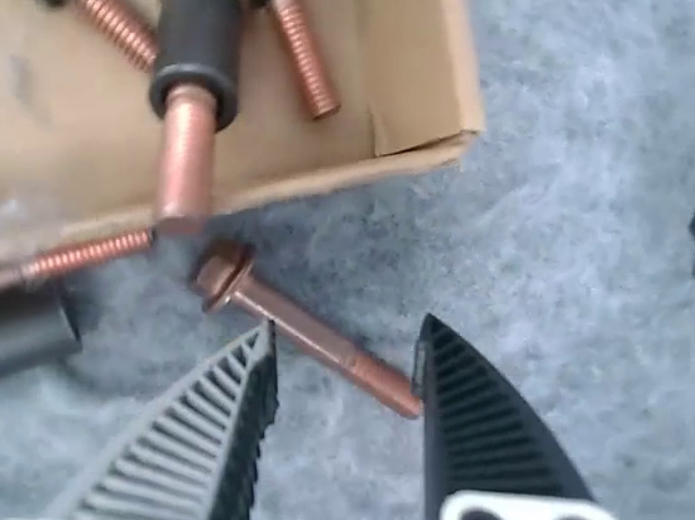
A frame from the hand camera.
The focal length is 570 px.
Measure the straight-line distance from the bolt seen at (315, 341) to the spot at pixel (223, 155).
52 mm
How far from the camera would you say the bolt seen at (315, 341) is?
145 mm
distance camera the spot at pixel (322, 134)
151 mm
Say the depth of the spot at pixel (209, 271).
137 mm
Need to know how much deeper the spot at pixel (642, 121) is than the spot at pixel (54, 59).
54 mm
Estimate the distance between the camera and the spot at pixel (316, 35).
144 mm
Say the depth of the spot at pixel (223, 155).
143 mm
